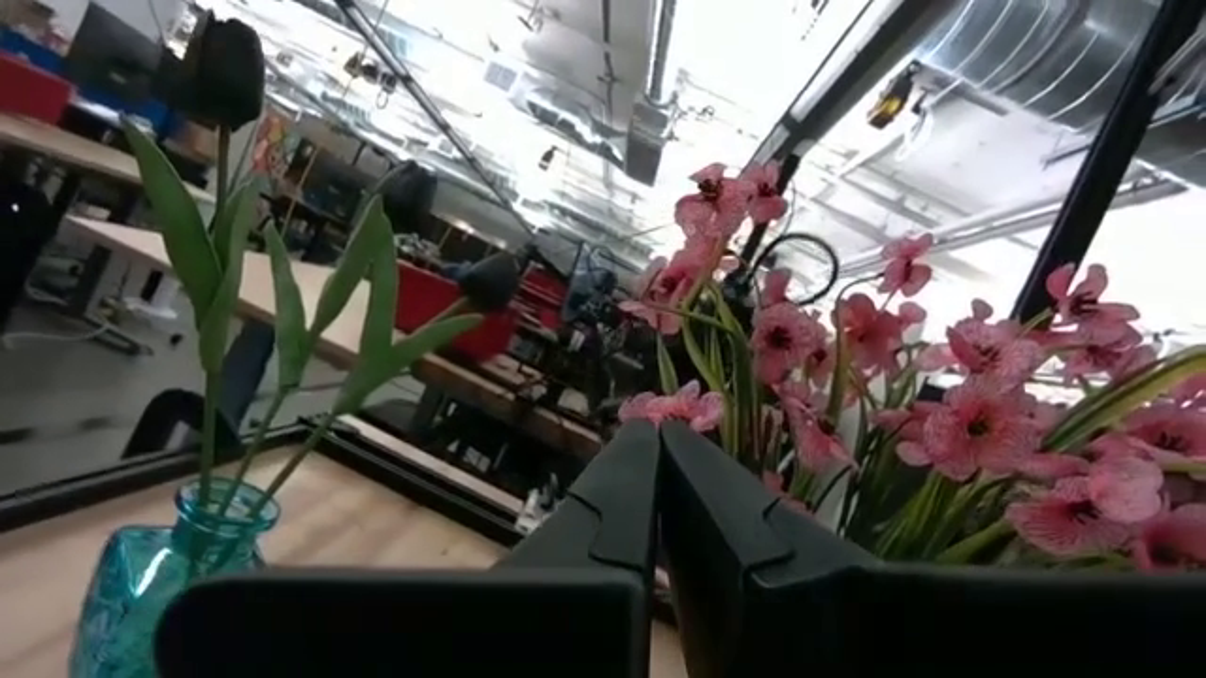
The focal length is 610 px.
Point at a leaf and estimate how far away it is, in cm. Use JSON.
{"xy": [174, 206], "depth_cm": 25.1}
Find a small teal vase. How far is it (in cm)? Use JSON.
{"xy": [157, 558], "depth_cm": 27.9}
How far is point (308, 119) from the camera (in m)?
5.106
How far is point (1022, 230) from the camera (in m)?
3.848
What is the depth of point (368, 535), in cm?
60.0
